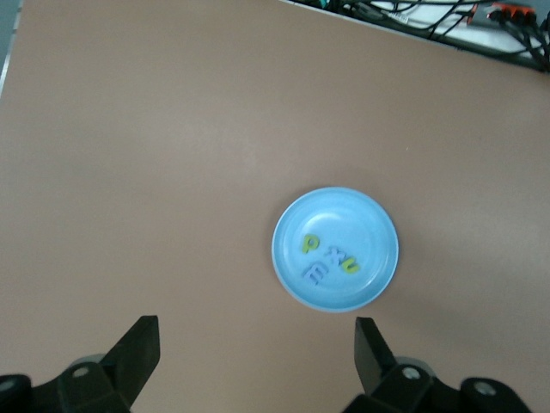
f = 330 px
The separation between the fingertips and the blue plate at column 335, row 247 measures 397 mm.
